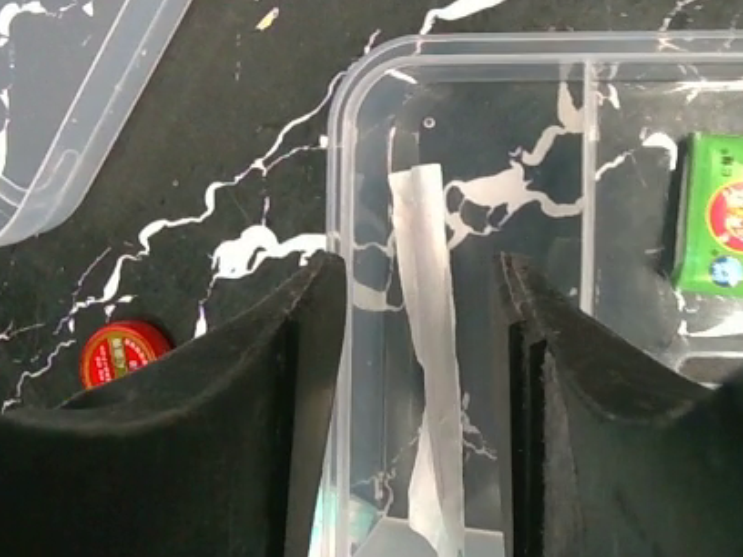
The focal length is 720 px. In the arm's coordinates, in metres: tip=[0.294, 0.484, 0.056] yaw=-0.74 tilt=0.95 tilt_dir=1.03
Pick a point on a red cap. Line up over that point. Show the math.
Red cap: pixel (122, 346)
Where the gripper would land: (450, 258)
Error right in the image: about -0.090 m
Error up in the image: about -0.026 m
Image right, in the arm's axes = (cos(yaw), sin(yaw)) = (cos(-0.74), sin(-0.74)) = (0.738, -0.674)
Image up, in the arm's axes = (-sin(yaw), cos(yaw)) = (0.674, 0.738)
Move = error right * image right + error up * image up = -0.090 * (0.738, -0.674) + (-0.026) * (0.674, 0.738) = (-0.084, 0.041) m
New position = tip + move = (0.294, 0.484) + (-0.084, 0.041) = (0.210, 0.525) m
Distance to move = sqrt((-0.084)^2 + 0.041^2) = 0.093 m
Lined up already (within 0.02 m)? 0.093 >= 0.02, so no
